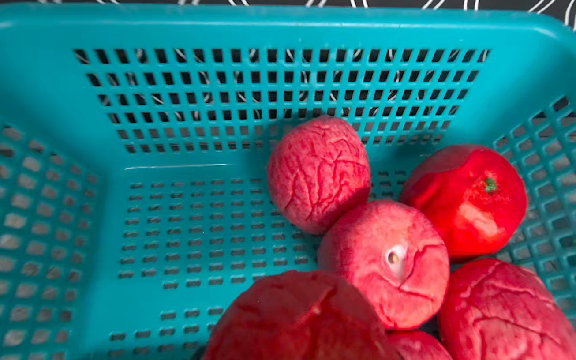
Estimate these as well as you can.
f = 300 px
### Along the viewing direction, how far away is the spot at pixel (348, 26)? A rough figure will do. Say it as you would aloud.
Sixteen centimetres.

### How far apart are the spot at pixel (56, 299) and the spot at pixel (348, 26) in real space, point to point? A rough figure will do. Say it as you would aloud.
Twenty-two centimetres.

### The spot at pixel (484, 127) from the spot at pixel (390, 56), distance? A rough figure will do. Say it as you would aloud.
Ten centimetres.

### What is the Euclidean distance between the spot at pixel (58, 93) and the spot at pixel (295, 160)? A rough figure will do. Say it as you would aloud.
Fourteen centimetres.

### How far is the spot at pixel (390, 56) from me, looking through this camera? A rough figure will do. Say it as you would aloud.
Eighteen centimetres.

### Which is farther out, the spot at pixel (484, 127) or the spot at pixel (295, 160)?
The spot at pixel (484, 127).

